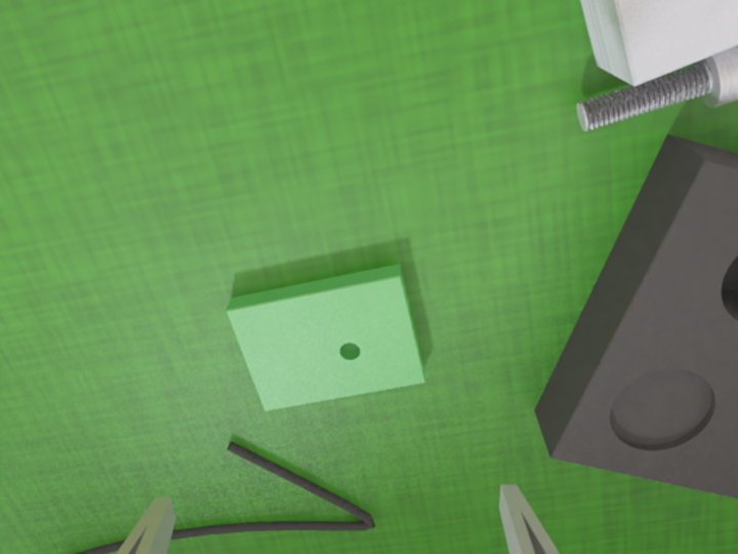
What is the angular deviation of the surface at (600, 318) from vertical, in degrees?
about 0°

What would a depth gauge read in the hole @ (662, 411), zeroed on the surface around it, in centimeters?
about 0.3 centimeters

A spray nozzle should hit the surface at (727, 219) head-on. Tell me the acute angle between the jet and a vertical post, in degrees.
about 0°

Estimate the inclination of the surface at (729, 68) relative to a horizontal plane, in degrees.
about 22°

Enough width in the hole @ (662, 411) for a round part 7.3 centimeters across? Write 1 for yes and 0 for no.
0

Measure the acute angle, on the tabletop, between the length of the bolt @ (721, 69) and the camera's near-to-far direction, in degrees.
about 70°

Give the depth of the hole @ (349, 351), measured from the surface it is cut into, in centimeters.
about 0.6 centimeters

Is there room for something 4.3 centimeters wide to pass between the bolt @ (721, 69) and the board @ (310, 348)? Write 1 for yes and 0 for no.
1

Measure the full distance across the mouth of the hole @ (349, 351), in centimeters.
about 0.8 centimeters

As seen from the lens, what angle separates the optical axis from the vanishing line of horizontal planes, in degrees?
about 63°

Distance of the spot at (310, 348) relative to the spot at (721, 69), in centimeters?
about 16.7 centimeters

